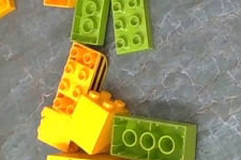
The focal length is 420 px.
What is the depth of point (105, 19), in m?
0.372
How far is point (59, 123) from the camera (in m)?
0.375
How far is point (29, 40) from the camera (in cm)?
43.3
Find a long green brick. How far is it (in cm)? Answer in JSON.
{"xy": [153, 141], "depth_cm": 31.3}
